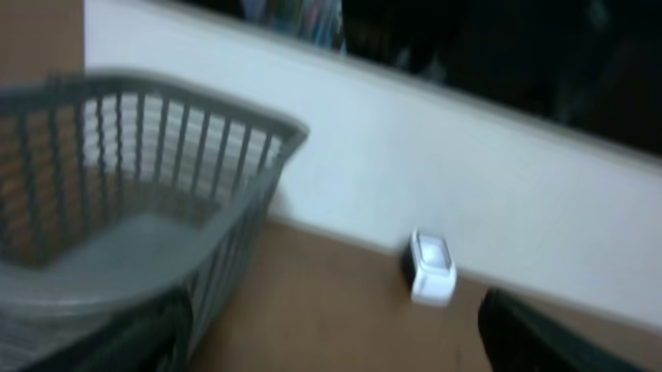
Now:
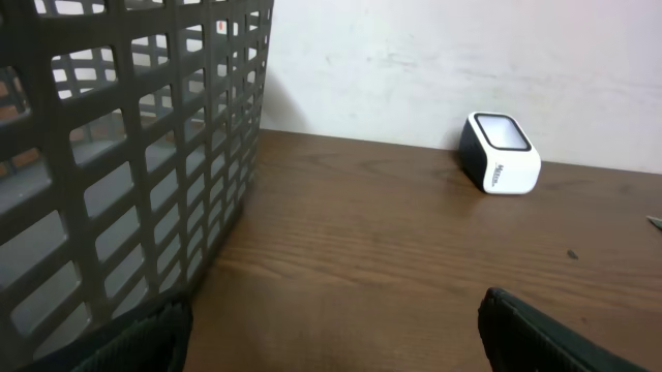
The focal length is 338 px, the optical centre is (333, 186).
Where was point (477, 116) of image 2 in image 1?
[418, 234]
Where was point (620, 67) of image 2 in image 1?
[525, 217]
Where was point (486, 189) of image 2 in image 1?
[415, 292]
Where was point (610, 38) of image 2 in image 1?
[519, 197]
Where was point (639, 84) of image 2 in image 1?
[539, 230]
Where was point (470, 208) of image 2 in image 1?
[400, 306]
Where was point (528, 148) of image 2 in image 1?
[449, 267]
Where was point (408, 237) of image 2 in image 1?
[347, 323]
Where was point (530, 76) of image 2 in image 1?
[463, 211]
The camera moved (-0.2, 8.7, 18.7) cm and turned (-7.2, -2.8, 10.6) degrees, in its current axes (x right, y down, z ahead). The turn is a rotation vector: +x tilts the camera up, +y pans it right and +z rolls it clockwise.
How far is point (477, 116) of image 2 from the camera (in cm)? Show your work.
Match in image 1: (418, 234)
Lens distortion: small
Without the rotation = (418, 234) rotated by (7.2, 2.8, -10.6) degrees = (439, 174)
Shift in y = 174 − 116 = 58 px
Pixels from centre = 174 − 186 = -12 px
Depth = (focal length × move down − pixels from centre × move ahead) ÷ shift = (338 × 8.7 − (-12) × 18.7) ÷ 58 = (2940.6 − (-224.4)) ÷ 58 = 3165 ÷ 58 = 54.6 cm
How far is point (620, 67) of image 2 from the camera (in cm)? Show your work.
Match in image 1: (525, 217)
Lens distortion: small
Without the rotation = (525, 217) rotated by (7.2, 2.8, -10.6) degrees = (547, 136)
Shift in x = 547 − 620 = -73 px
Pixels from centre = 547 − 333 = 214 px
Depth = (focal length × move right − pixels from centre × move ahead) ÷ shift = (338 × (-0.2) − 214 × 18.7) ÷ (-73) = (-67.6 − 4001.8) ÷ (-73) = -4069.4 ÷ (-73) = 55.7 cm
